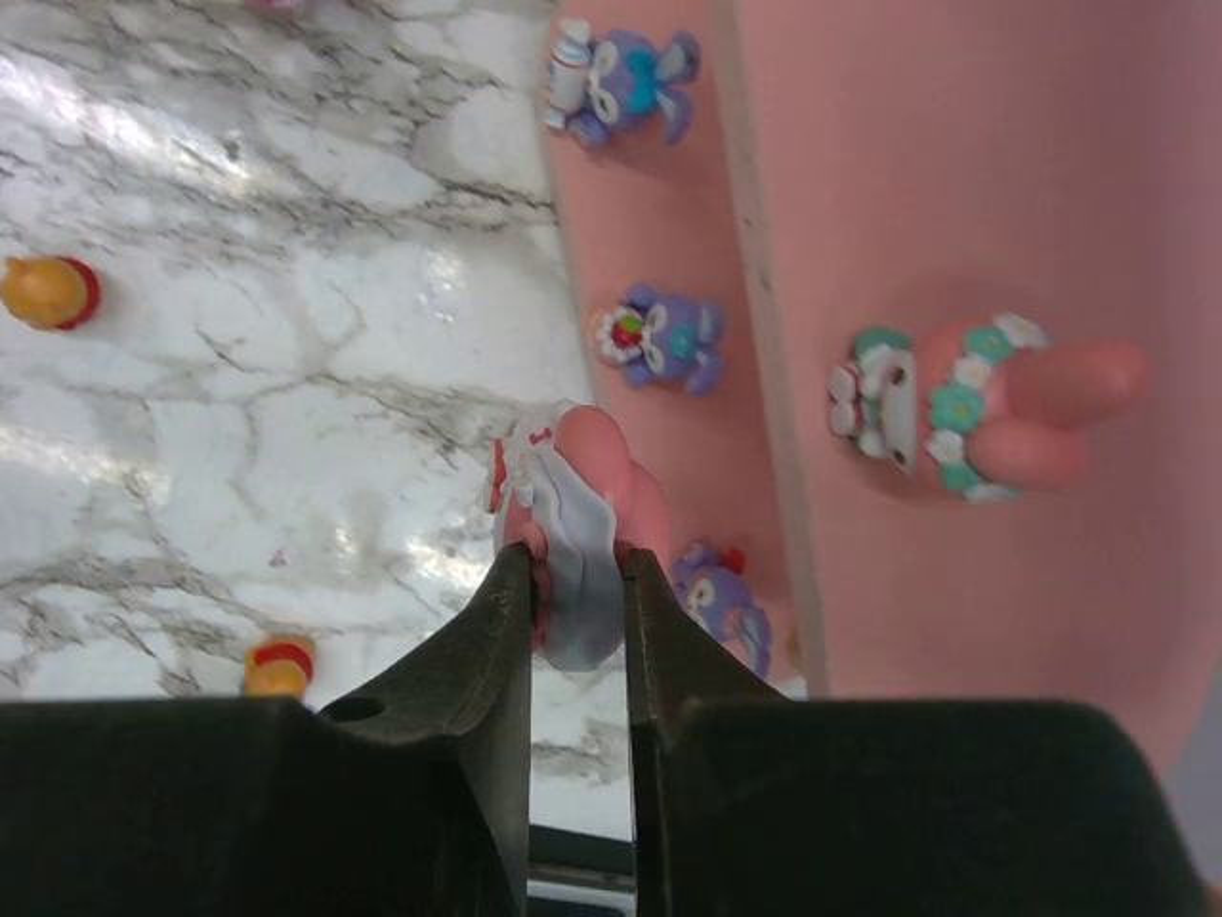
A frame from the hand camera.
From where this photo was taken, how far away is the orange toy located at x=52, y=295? 10.6in.
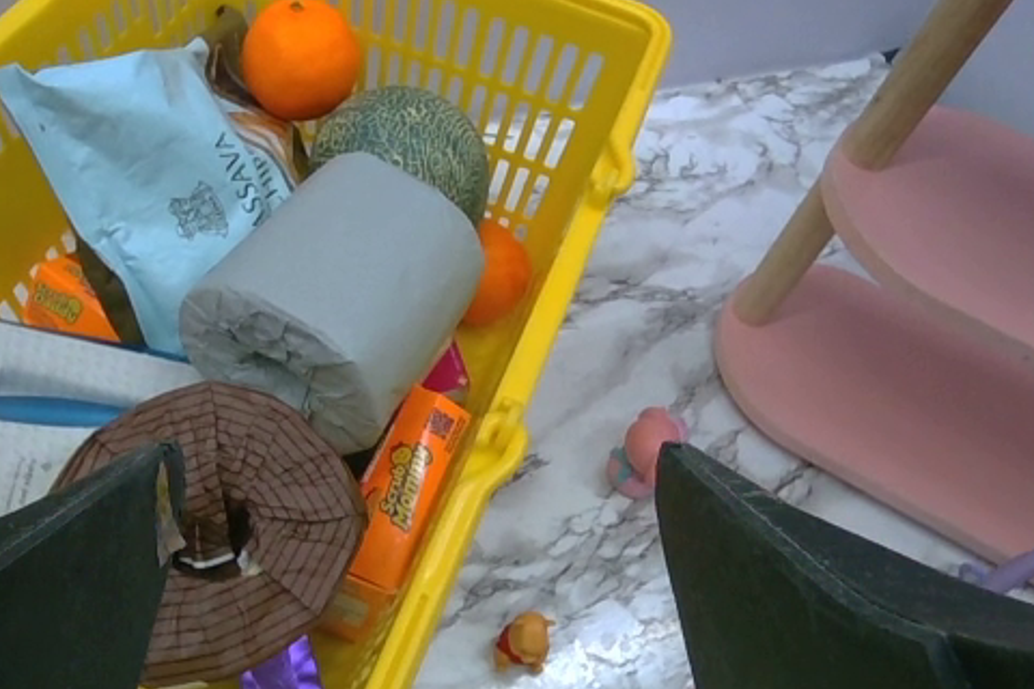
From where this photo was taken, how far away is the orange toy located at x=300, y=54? 20.3in.
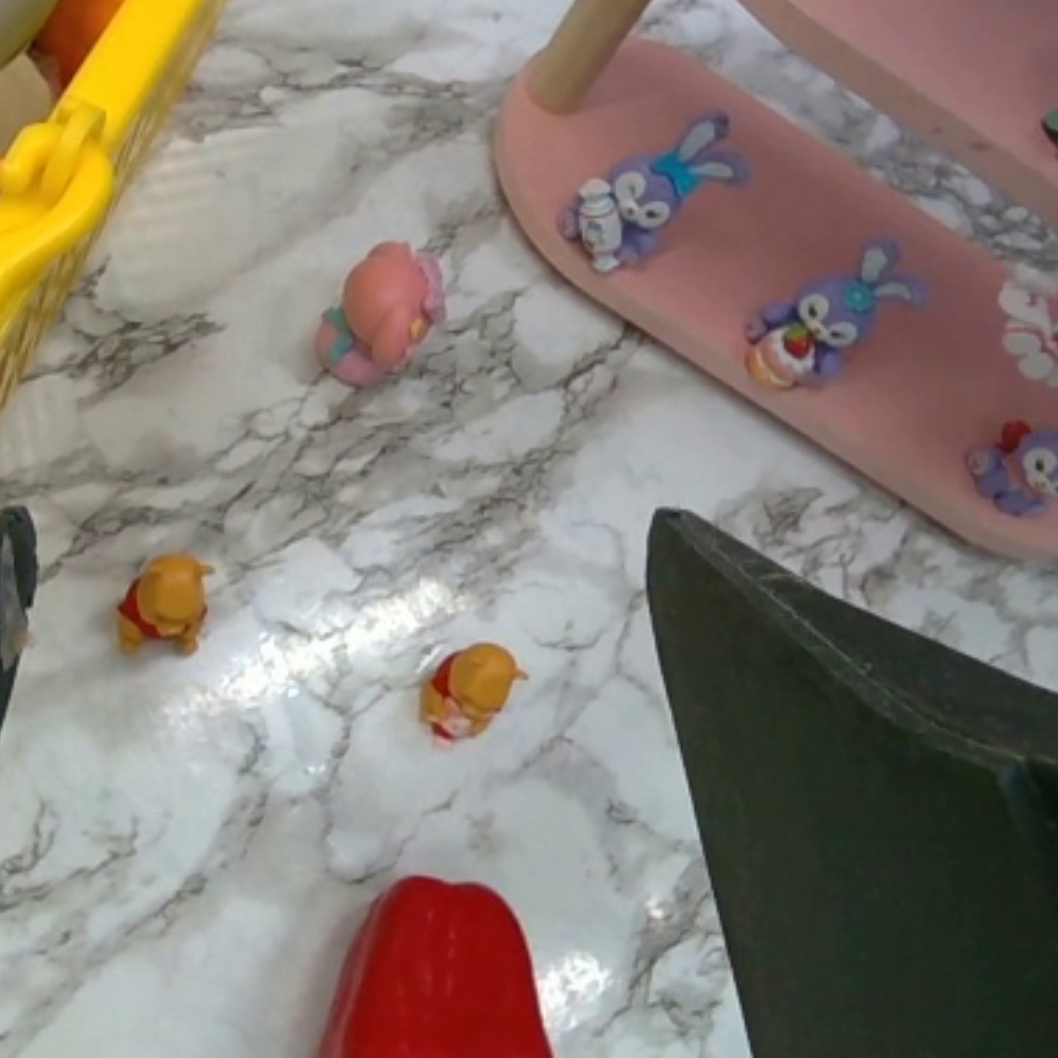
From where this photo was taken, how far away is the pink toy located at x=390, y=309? 17.6in.
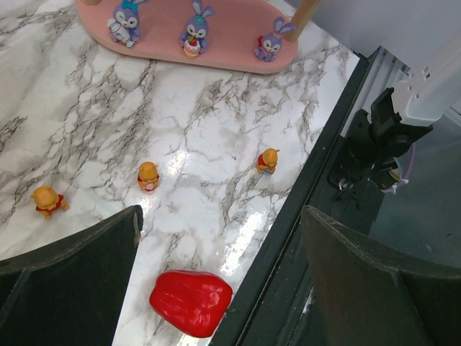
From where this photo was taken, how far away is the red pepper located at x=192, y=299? 12.4in.
